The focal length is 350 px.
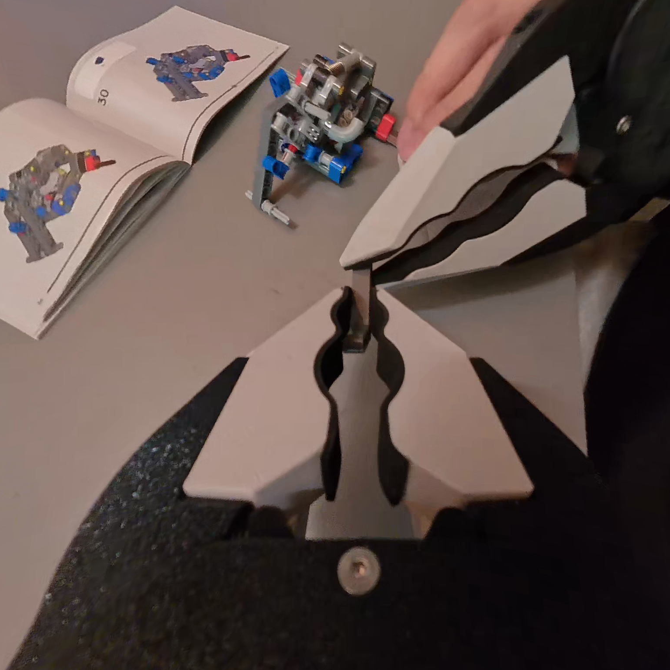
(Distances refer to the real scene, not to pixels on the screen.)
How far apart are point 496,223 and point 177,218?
18.7cm

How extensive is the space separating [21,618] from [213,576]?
7.10 inches

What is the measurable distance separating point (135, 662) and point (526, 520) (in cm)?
5.8

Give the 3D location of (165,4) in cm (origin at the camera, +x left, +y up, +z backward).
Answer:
(13.6, 27.0, -29.5)

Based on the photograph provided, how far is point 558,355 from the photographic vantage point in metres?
0.186

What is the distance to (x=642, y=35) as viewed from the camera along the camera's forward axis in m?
0.100

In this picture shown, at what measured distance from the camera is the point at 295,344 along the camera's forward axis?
0.338 ft

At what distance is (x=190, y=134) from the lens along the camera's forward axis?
0.234m

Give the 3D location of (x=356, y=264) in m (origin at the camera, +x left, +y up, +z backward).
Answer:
(-0.010, 0.031, -0.149)

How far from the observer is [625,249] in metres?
0.221

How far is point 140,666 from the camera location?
0.145ft

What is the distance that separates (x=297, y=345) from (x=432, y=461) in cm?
5.0

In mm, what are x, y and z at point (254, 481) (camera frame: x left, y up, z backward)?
(14, -27, -68)

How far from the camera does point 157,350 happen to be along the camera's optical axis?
19.9 cm

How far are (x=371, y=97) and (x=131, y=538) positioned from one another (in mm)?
255

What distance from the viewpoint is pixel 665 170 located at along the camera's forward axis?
0.428 feet

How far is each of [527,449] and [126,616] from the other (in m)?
0.071

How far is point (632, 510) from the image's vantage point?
6.43 inches
